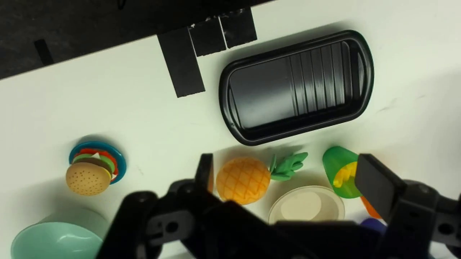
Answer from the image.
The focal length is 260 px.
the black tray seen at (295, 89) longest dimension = 261 mm
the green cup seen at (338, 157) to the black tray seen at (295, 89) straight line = 148 mm
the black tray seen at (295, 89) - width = 149 mm
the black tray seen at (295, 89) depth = 464 mm
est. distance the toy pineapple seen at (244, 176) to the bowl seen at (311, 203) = 206 mm
